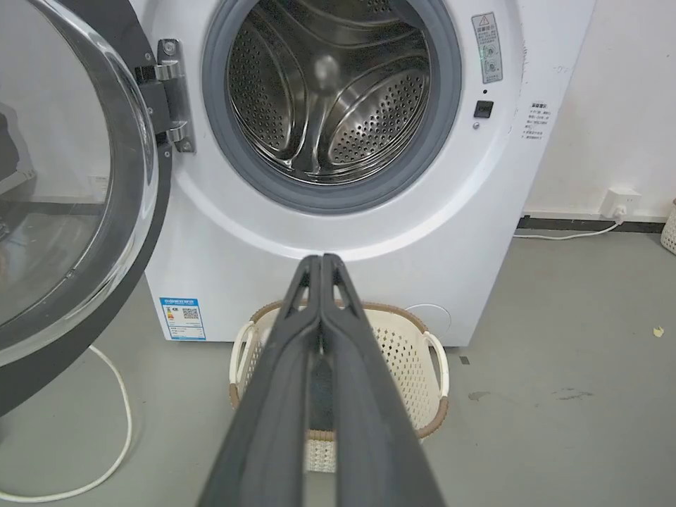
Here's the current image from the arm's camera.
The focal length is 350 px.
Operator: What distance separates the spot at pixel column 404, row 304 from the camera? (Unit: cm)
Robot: About 62.4 cm from the camera.
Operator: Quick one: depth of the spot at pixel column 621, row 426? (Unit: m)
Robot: It's 0.603 m away.
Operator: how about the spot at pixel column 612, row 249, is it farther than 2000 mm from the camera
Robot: No.
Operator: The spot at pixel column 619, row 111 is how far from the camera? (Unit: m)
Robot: Depth: 0.962 m.
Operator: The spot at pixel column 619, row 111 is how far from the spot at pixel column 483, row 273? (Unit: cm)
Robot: I'd say 80.5 cm.
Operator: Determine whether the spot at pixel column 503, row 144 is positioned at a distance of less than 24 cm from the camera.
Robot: No.
